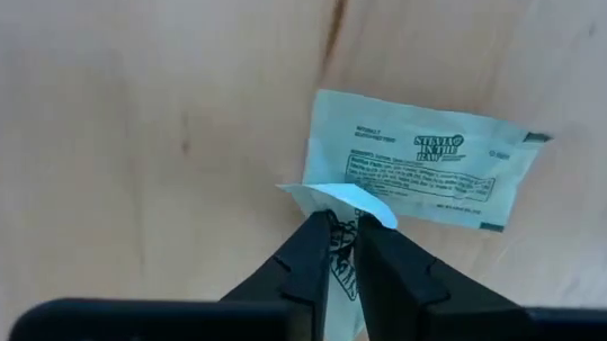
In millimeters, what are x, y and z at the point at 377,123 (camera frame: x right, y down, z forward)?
(19, -12, 96)

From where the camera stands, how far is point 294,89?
9.9 cm

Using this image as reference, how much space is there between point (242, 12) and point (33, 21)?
54 mm

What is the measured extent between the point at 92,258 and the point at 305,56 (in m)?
0.094

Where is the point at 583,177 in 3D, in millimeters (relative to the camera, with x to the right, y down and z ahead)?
(85, 2, 111)

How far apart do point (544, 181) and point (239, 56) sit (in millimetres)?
97

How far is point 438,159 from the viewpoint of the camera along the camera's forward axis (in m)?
0.100

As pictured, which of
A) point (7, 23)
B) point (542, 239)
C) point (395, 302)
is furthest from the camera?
point (542, 239)

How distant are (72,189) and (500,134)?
125 mm

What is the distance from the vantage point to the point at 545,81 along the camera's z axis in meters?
0.100

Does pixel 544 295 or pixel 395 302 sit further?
pixel 544 295

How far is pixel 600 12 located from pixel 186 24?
10.6cm

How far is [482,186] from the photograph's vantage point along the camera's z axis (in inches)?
4.13

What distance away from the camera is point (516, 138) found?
103 mm

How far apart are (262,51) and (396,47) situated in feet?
0.115

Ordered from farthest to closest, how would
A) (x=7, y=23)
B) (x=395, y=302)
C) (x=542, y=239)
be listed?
(x=542, y=239), (x=7, y=23), (x=395, y=302)

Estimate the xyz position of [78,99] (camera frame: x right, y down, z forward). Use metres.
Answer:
(-0.062, -0.020, 0.098)

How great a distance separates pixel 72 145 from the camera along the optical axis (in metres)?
0.103

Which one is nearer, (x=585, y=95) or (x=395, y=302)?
(x=395, y=302)

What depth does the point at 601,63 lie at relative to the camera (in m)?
0.099

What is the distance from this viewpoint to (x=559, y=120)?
0.104 m

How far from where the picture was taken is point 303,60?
0.315 ft

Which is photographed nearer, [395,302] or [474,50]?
[395,302]
